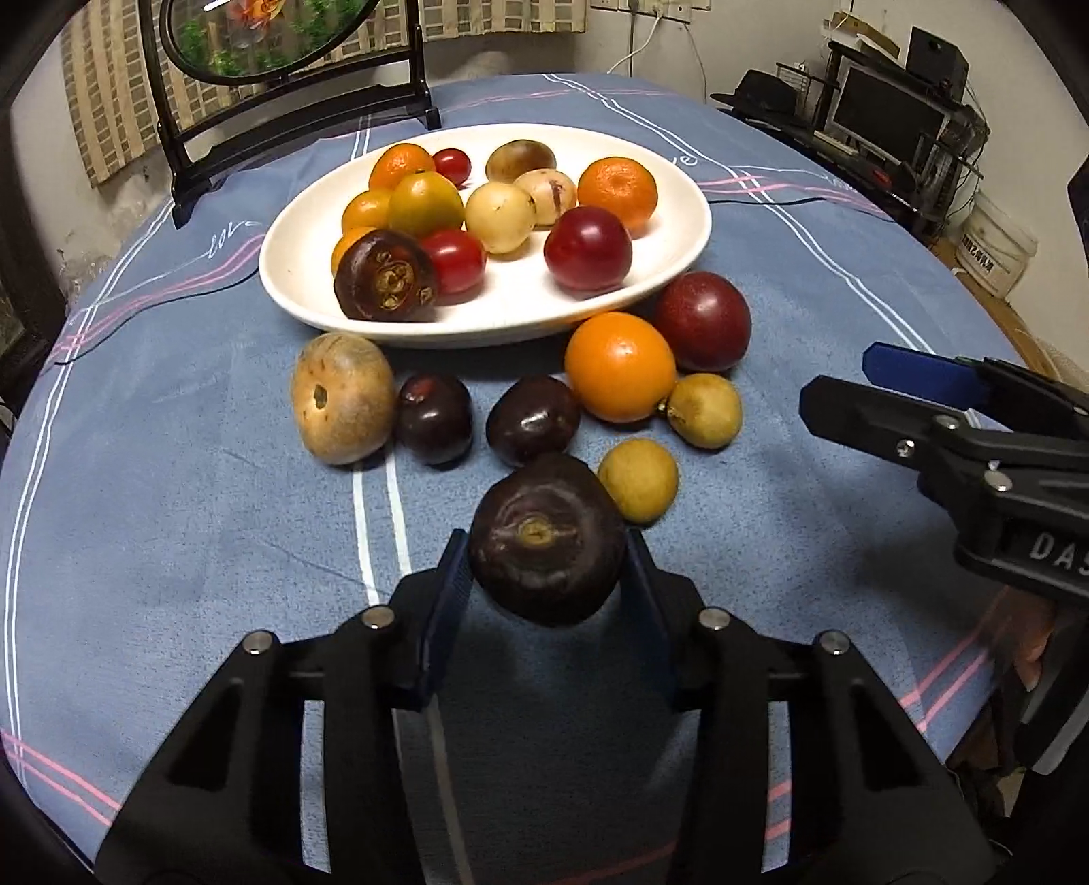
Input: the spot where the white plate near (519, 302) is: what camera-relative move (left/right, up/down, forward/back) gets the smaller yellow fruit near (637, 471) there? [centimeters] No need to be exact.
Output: left 4, then up 7, then forward 6
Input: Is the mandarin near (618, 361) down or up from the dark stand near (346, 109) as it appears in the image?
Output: down
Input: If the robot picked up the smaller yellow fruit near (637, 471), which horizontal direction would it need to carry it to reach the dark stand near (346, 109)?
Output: left
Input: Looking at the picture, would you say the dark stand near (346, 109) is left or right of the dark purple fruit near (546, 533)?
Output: left
